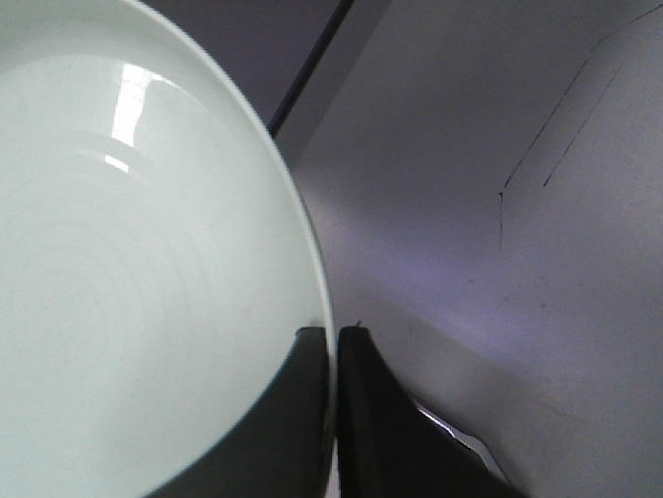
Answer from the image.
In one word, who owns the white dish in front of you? Unknown
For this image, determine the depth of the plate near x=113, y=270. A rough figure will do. 149 mm from the camera.
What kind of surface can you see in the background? A smooth grey surface
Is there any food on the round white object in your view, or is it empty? It looks empty, with no food on the part that can be seen.
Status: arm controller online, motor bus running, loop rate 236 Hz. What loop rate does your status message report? 236 Hz
